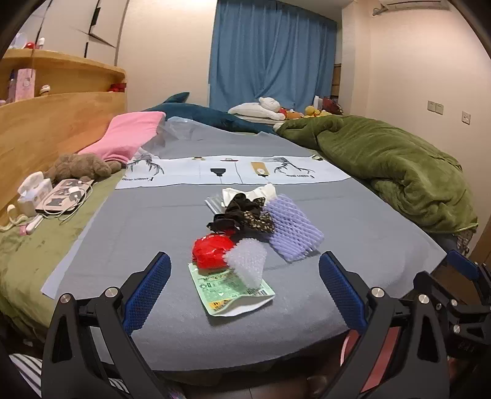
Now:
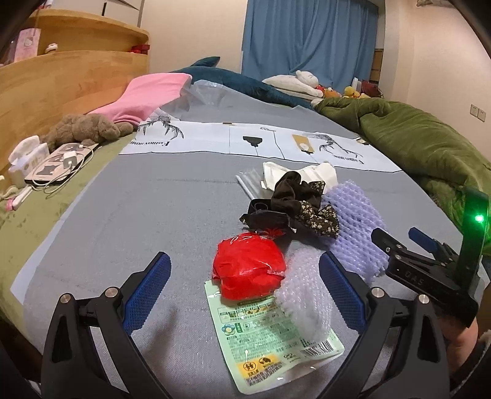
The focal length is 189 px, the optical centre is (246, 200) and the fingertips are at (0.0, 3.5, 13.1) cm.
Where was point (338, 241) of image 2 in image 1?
[275, 235]
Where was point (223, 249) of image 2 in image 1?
[198, 243]
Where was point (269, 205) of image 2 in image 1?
[224, 216]
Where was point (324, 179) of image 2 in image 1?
[266, 195]
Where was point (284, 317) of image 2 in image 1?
[236, 278]
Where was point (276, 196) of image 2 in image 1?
[228, 210]
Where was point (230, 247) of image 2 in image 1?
[202, 242]
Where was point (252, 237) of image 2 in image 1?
[215, 235]
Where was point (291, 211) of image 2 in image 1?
[238, 218]
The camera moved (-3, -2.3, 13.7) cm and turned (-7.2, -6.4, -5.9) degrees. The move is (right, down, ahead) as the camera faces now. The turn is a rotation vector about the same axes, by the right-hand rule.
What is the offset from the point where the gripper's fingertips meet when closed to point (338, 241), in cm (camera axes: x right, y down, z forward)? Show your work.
In image 1: (275, 235)
Lens distortion: too large to triangulate
Depth ≈ 22.0 cm
Right of the camera ≈ 12.0 cm
Down from the camera ≈ 5.4 cm
From the fingertips = (right, down, depth) - fingertips = (12.0, 5.4, 22.0) - (0.0, 3.5, 13.1) = (12.0, 1.9, 8.9) cm
Between the fingers? no
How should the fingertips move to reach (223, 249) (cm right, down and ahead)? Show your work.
In image 1: (198, 243)
Lens distortion: small
Corrected for the turn = (198, 243) rotated by (7.2, 6.4, 5.9) degrees = (218, 214)
Shift in y = 214 - 249 = -35 px
Pixels from centre = 214 - 200 = 14 px
Depth = (focal length × move down - pixels from centre × move ahead) / shift = (189 × (-2.3) - 14 × 13.7) / (-35) = (-434.7 - 191.8) / (-35) = -626.5 / (-35) = 17.9 cm
Right of the camera ≈ -2.2 cm
Down from the camera ≈ 4.8 cm
From the fingertips = (right, down, depth) - fingertips = (-2.2, 4.8, 17.9) - (0.0, 3.5, 13.1) = (-2.2, 1.3, 4.8) cm
Between the fingers? no
